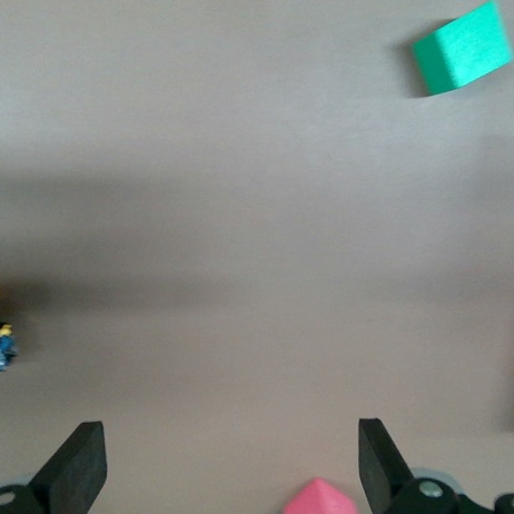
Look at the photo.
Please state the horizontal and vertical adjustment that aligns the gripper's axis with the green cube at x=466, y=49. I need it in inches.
Right: 6.9 in, up: 8.3 in
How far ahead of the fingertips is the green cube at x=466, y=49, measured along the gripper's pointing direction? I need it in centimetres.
19.7 cm
